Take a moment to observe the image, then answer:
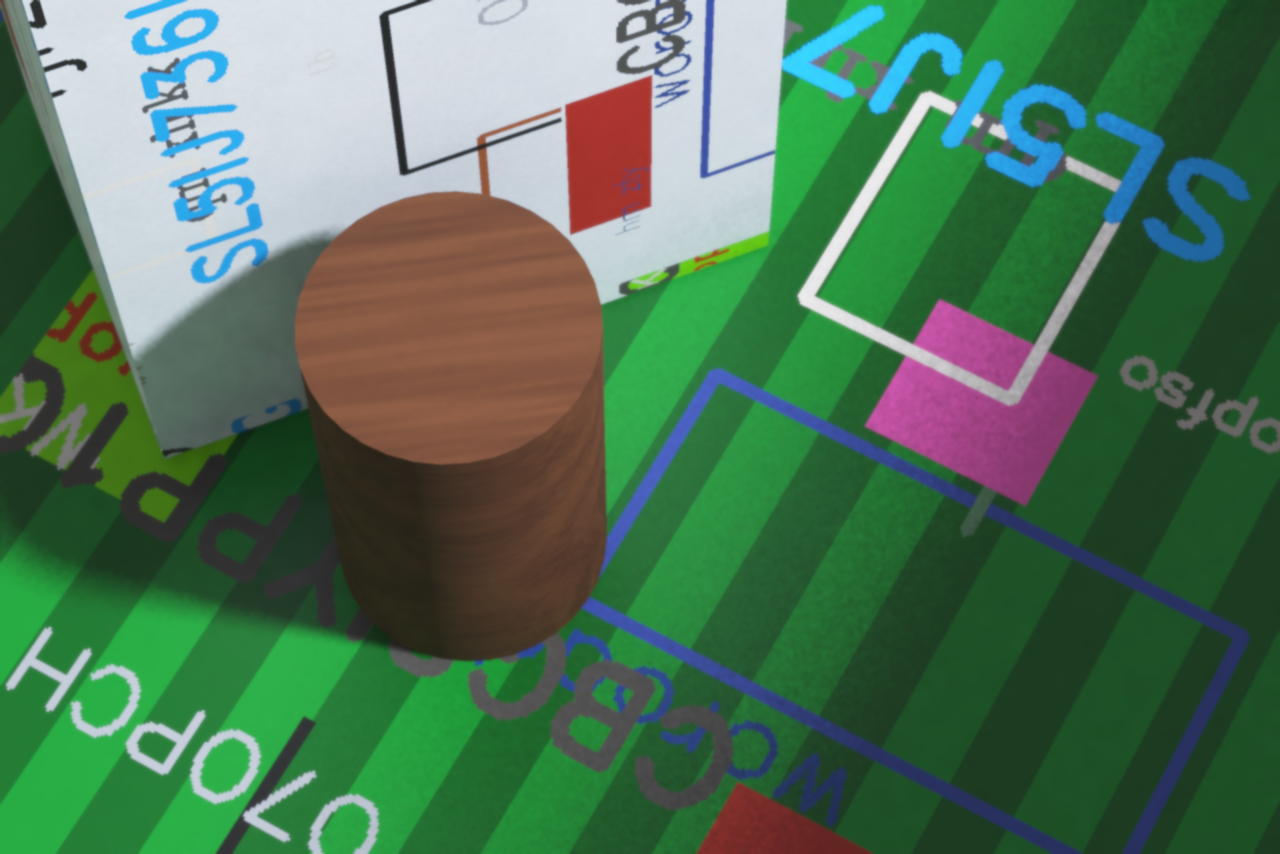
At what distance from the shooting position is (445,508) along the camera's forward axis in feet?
1.363

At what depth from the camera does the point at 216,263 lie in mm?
433

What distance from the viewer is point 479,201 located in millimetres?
420

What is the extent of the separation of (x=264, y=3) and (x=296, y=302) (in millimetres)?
74

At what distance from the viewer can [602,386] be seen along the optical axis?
1.389ft

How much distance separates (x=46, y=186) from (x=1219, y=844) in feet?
0.663

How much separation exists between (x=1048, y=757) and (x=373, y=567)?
99mm

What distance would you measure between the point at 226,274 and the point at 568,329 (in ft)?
0.177

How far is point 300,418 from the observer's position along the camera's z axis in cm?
48.0

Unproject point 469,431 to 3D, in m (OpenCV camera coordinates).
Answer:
(-0.021, 0.001, 0.405)

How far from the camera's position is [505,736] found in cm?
45.8

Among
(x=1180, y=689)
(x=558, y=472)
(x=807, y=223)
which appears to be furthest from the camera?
(x=807, y=223)

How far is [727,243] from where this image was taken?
1.596 feet

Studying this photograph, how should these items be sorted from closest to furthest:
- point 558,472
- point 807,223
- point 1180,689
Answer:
point 558,472
point 1180,689
point 807,223

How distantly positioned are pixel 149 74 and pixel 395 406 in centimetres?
5.2

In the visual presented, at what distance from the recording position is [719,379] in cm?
48.3

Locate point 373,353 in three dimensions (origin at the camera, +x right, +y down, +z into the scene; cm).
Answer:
(-3.4, -0.9, 41.0)

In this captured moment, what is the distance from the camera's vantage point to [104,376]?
483 mm

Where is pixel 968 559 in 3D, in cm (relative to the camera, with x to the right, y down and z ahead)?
(4.8, 1.9, 47.0)

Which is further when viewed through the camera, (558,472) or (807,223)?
(807,223)

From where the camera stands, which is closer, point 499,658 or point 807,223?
point 499,658

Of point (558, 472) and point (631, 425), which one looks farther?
point (631, 425)

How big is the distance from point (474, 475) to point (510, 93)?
5.3cm
